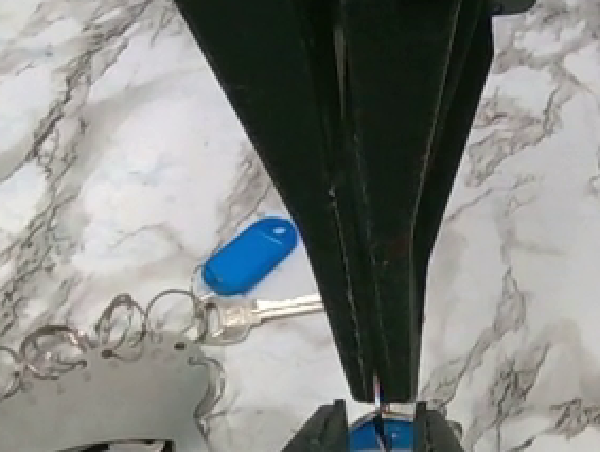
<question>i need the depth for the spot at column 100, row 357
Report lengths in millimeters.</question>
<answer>324mm</answer>
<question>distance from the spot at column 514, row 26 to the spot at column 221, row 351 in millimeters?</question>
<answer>264mm</answer>
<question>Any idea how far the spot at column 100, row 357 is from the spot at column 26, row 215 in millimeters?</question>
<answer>87mm</answer>
